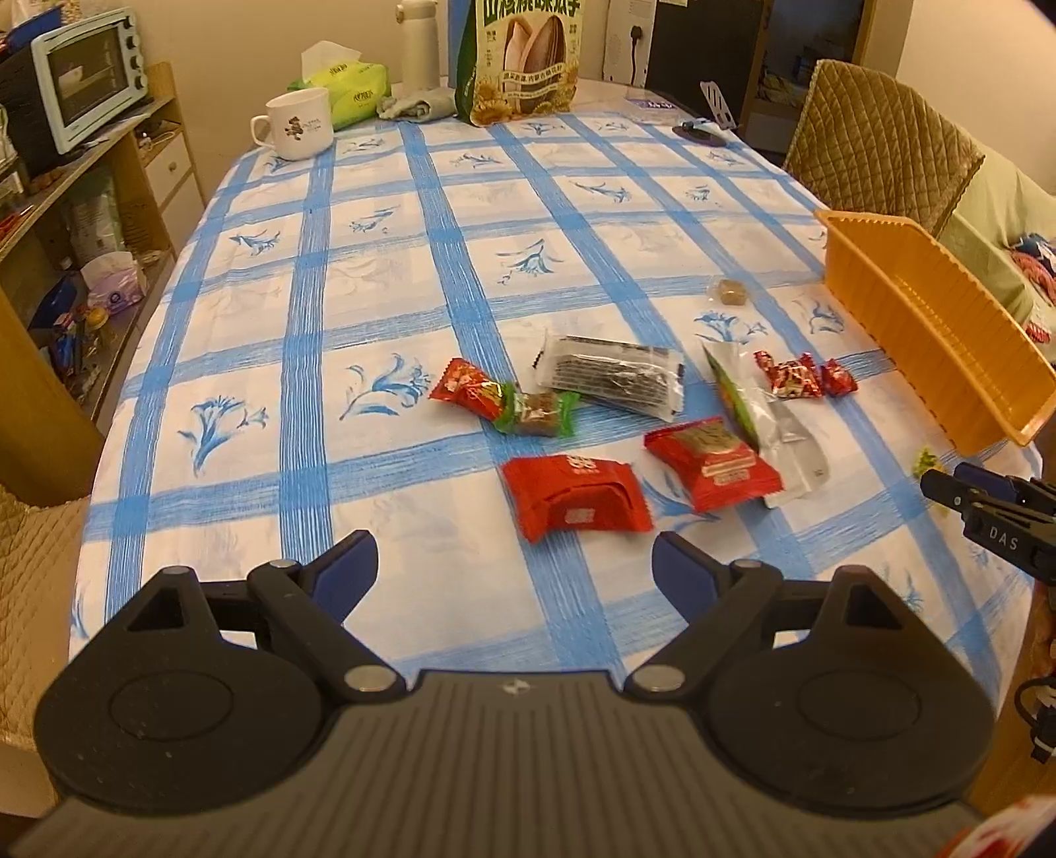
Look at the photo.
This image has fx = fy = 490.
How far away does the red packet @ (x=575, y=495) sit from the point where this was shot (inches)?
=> ~8.8 in.
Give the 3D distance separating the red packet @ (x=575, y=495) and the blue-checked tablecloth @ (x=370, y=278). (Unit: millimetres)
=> ~246 mm.
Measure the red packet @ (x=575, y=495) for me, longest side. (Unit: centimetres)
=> ~6.4 cm.
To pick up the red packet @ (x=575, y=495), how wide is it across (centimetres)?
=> ~3.6 cm.
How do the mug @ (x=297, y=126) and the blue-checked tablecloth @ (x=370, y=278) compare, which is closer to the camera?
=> The blue-checked tablecloth.
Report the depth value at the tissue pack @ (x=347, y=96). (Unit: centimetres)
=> ~57.8 cm.
